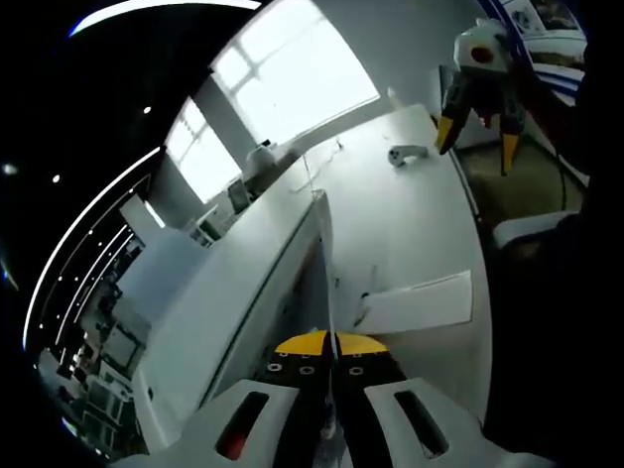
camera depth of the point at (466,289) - 0.5 ft
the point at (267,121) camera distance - 8.2 ft
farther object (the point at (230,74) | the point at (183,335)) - the point at (230,74)
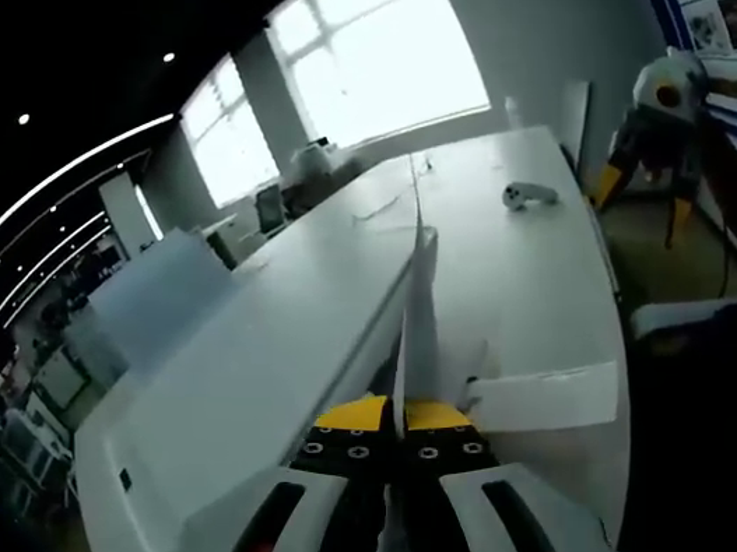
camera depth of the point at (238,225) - 10.7 ft
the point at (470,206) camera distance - 2.4 ft
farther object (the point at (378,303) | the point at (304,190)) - the point at (304,190)
